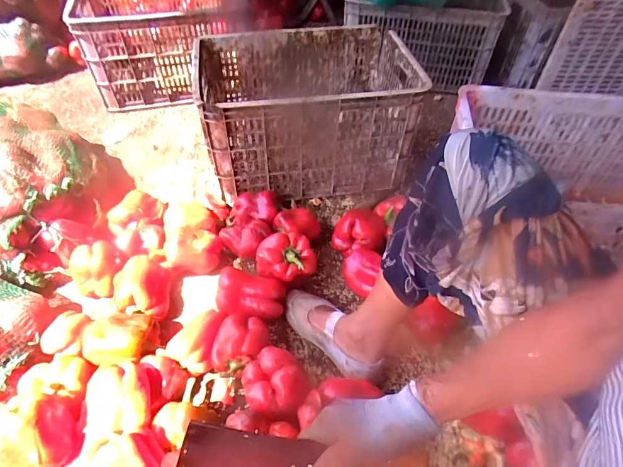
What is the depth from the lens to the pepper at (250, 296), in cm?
75.3
